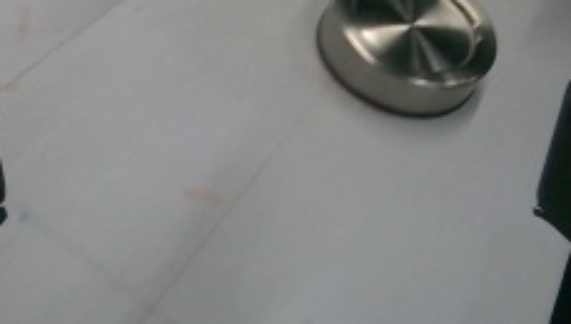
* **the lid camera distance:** 22cm
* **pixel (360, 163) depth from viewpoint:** 20cm
